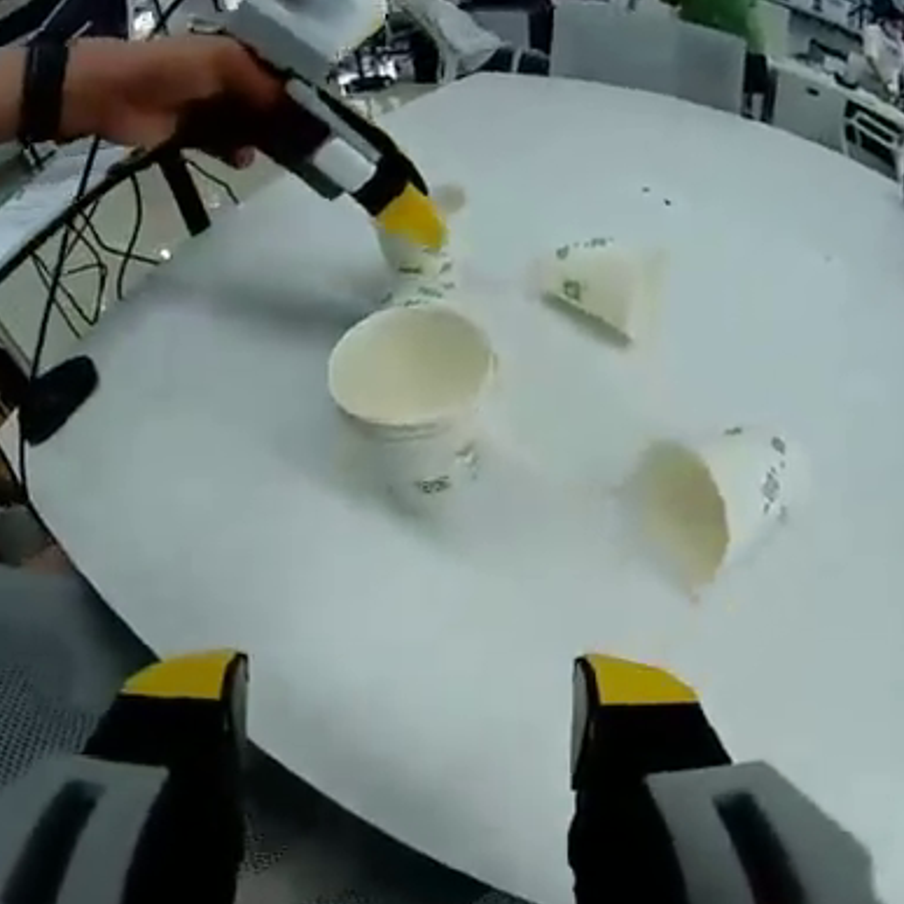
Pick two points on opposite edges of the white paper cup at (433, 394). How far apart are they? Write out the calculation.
Actual span ≈ 6.3 cm
Edges: (360, 432), (493, 363)
Span in the image = √((493 − 360)² + (432 − 363)²) = 150 px
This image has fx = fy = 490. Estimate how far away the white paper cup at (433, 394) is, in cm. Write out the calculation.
Distance from the camera = focal length × actual span / span in the image = 490 × 6.3 / 150 = 20.6 cm
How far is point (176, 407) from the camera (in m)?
0.356
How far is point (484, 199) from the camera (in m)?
0.489
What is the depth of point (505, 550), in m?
0.249
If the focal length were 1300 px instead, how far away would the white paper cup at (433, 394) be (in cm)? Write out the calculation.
Distance from the camera = focal length × actual span / span in the image = 1300 × 6.3 / 150 = 54.6 cm
